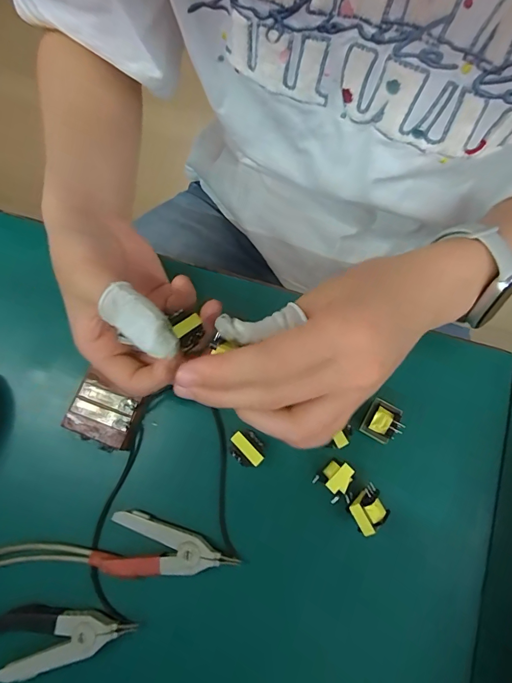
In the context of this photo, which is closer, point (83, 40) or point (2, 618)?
point (2, 618)

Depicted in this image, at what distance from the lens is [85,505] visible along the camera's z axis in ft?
0.879

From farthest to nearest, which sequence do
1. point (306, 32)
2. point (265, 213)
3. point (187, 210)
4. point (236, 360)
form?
point (187, 210), point (265, 213), point (306, 32), point (236, 360)

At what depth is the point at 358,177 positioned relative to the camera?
0.946 feet

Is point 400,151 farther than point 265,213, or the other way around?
point 265,213

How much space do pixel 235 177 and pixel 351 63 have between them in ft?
0.706

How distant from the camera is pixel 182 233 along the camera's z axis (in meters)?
0.466

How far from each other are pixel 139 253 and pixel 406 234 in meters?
0.258

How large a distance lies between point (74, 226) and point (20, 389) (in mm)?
143

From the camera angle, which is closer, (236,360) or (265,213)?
(236,360)

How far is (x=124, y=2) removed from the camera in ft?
0.760

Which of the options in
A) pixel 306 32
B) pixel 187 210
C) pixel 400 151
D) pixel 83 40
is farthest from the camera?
pixel 187 210

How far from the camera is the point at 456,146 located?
0.782 feet

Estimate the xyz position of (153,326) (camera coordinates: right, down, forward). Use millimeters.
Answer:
(-53, -8, 198)

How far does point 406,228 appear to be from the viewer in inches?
14.46

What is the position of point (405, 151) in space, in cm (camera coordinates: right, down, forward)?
(10.0, -12.7, 25.4)

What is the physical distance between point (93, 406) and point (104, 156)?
0.186m

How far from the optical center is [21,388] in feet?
0.973

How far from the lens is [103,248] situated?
0.236 m

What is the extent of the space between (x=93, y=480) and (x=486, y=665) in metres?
0.272

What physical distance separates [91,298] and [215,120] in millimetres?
338

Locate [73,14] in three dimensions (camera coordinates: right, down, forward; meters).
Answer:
(-0.130, -0.232, 0.269)

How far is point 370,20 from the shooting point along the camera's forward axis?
211 mm
